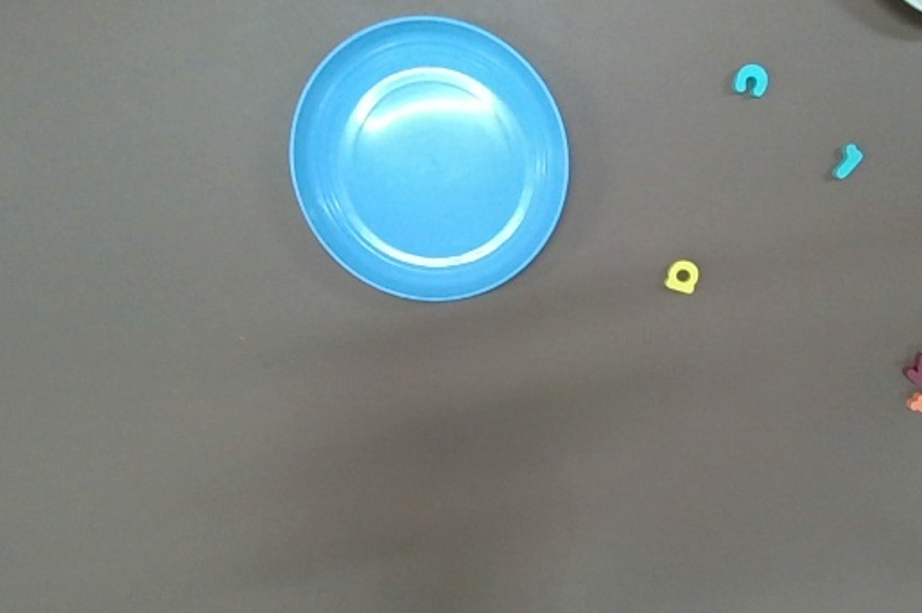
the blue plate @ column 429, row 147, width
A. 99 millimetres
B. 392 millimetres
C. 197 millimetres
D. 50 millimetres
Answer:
C
